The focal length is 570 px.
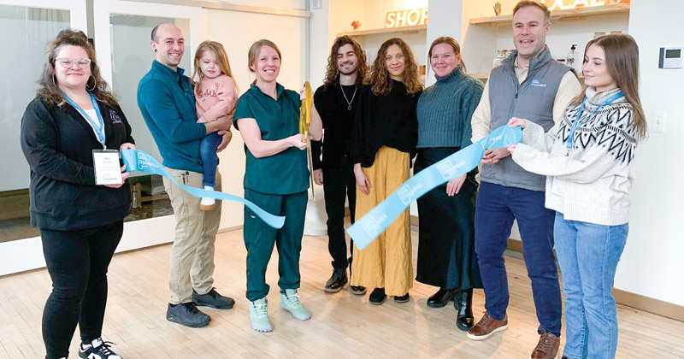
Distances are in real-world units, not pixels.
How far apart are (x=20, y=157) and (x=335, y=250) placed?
247 centimetres

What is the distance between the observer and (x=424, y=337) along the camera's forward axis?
3.16 m

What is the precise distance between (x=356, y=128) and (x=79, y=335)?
1921 mm

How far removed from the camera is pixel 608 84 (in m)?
2.33

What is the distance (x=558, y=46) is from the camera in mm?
4742

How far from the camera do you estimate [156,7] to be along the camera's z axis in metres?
4.74

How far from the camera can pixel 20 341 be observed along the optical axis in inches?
121

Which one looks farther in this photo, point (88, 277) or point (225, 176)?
point (225, 176)

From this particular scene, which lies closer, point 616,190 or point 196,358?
point 616,190

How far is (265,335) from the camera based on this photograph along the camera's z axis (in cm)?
317

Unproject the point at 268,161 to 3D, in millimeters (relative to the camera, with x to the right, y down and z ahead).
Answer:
(-396, -95, 3066)

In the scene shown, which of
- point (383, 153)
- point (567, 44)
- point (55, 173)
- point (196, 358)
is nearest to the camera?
point (55, 173)

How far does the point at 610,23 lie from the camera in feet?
14.4

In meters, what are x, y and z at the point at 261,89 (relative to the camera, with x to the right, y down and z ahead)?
(-0.44, -0.49, 3.08)

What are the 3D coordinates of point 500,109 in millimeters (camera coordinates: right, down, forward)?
(791, -348, 2822)

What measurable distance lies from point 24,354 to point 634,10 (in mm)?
3983

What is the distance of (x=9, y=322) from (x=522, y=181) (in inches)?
118

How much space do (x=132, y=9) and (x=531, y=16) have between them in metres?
3.30

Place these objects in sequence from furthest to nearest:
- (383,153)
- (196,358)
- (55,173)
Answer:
(383,153)
(196,358)
(55,173)

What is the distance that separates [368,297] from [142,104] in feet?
6.12

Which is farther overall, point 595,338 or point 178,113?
point 178,113

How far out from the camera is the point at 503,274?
3053 millimetres

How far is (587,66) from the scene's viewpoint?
7.80 feet
